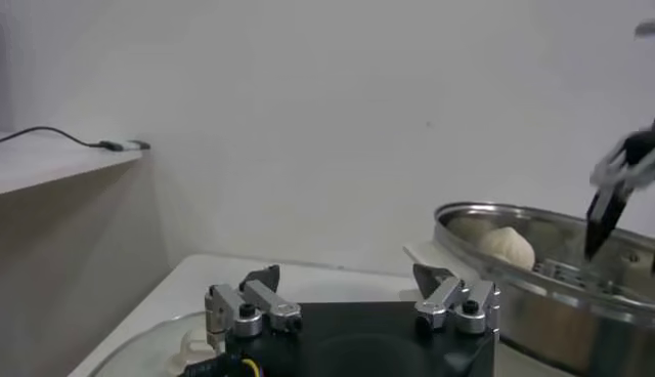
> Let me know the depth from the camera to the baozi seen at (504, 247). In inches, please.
17.8
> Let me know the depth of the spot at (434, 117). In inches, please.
25.4
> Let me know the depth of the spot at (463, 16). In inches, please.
23.6
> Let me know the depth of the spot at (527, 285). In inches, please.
10.9
